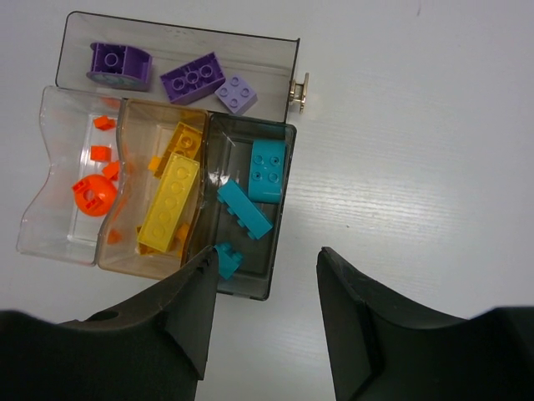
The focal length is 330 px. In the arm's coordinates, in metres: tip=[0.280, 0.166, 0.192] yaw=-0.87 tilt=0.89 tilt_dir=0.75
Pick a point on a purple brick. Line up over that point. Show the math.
Purple brick: at (195, 79)
Where the gripper would land: (279, 236)
Error right in the picture ≈ -0.089 m
Error up in the picture ≈ 0.168 m
Picture right, in the arm's axes = (cos(yaw), sin(yaw)) = (cos(-0.87), sin(-0.87)) = (0.645, -0.764)
Picture up, in the arm's axes = (-sin(yaw), cos(yaw)) = (0.764, 0.645)
Move = error right × picture right + error up × picture up = -0.089 × (0.645, -0.764) + 0.168 × (0.764, 0.645) = (0.071, 0.176) m
Target = tip + move = (0.280, 0.166) + (0.071, 0.176) = (0.351, 0.342) m
Distance to move = √(0.071² + 0.176²) = 0.190 m
Lined up before moving (within 0.02 m)? 0.190 ≥ 0.02, so no
